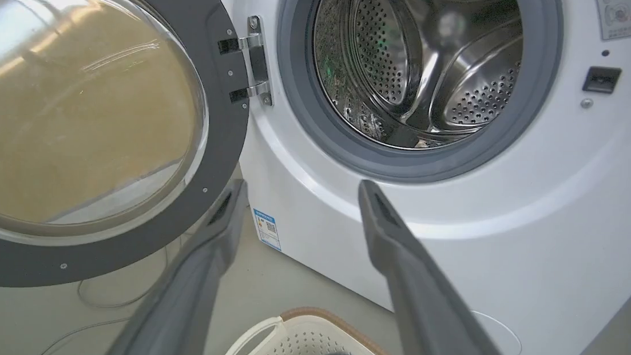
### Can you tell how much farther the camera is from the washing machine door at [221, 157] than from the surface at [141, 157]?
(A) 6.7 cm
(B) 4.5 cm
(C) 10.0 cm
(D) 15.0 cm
(A) 6.7 cm

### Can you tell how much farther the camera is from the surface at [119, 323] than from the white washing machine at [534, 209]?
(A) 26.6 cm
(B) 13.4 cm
(A) 26.6 cm

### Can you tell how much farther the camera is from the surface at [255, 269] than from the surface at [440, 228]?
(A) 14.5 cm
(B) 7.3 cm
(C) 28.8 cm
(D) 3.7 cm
(C) 28.8 cm

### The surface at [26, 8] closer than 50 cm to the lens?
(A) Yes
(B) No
(A) Yes

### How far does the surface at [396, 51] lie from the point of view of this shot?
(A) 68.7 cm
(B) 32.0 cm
(A) 68.7 cm

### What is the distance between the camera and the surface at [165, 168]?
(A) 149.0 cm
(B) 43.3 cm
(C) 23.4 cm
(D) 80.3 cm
(B) 43.3 cm

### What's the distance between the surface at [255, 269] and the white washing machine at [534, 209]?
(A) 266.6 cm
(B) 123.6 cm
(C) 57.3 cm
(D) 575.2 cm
(C) 57.3 cm

